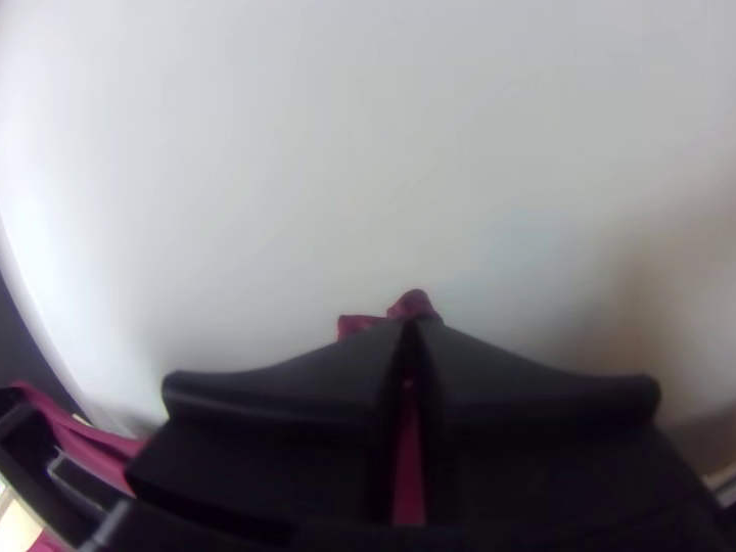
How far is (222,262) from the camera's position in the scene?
31.5cm

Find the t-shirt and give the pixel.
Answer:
(414, 304)

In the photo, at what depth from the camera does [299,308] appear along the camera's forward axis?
31.4 centimetres

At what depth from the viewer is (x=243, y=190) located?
0.27 m

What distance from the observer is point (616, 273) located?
22.0 centimetres

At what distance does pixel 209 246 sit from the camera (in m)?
0.31

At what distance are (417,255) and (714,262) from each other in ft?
0.86

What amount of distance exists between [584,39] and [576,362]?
0.857 feet

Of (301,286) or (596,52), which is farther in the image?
(301,286)

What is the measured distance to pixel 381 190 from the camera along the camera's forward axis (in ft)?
0.79

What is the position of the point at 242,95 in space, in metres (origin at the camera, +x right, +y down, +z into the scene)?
(-0.101, -0.134, 0.232)

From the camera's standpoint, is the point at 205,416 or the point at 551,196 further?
the point at 551,196

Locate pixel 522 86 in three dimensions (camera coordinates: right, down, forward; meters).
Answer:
(0.094, -0.117, 0.179)

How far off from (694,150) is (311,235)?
0.999 ft

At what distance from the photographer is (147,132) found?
274mm

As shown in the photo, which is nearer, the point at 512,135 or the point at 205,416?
the point at 205,416

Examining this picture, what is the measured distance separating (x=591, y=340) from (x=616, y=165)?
15.1cm

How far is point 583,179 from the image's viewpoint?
196 millimetres
